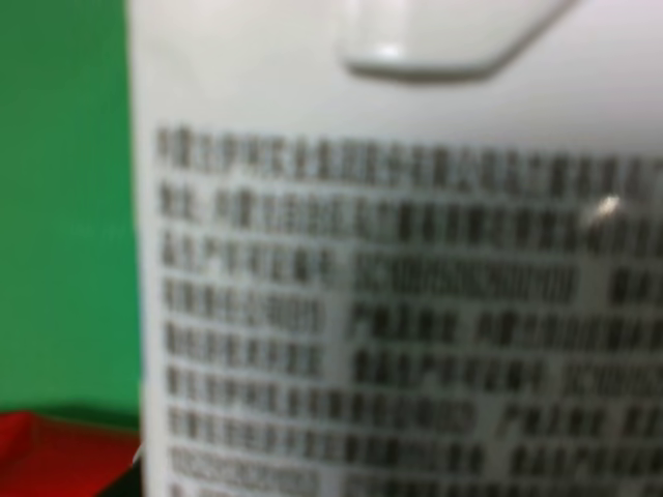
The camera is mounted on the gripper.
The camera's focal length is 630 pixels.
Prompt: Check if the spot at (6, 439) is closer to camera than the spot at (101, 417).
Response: Yes.

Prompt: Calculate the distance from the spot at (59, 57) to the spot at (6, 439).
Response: 20.0 centimeters.

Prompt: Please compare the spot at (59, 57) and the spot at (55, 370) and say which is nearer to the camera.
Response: The spot at (55, 370).

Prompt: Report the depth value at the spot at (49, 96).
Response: 31.6 centimeters.

